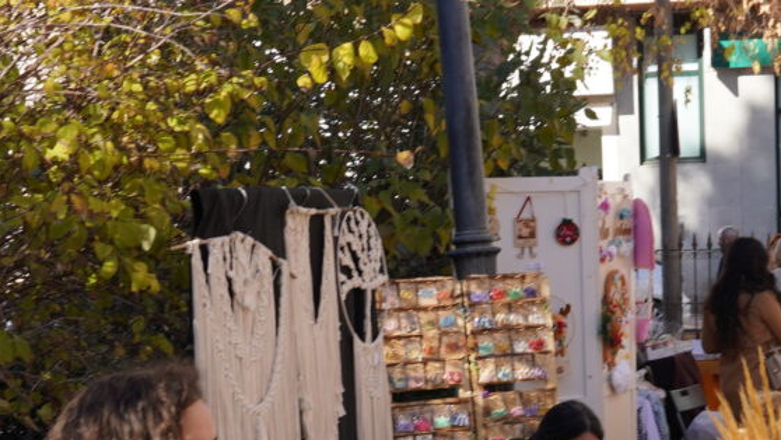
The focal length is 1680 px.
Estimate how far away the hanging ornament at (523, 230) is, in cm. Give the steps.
Edge pixels: (525, 195), (527, 258)
True size ≈ 29.6 cm
Apparent size = √((527 - 525)² + (258 - 195)²) = 63 px
Distance from the camera = focal length × true size / apparent size = 1680 × 29.6 / 63 = 789.3 cm
